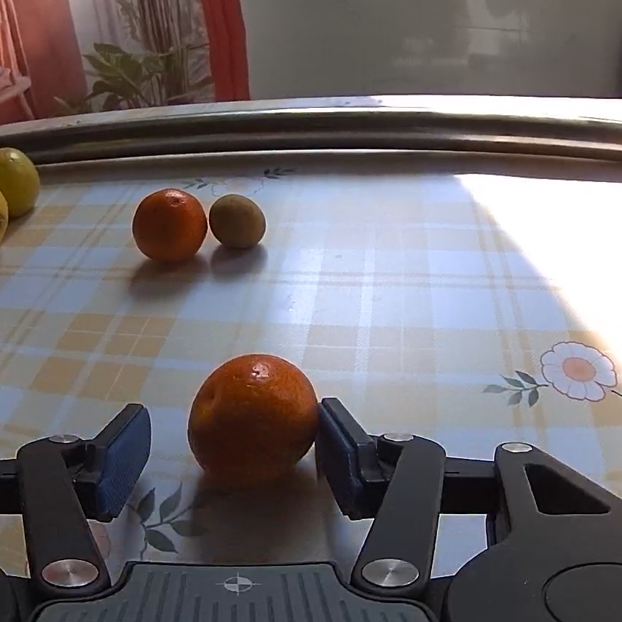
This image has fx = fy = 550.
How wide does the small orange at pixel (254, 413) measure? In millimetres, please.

roughly 31 millimetres

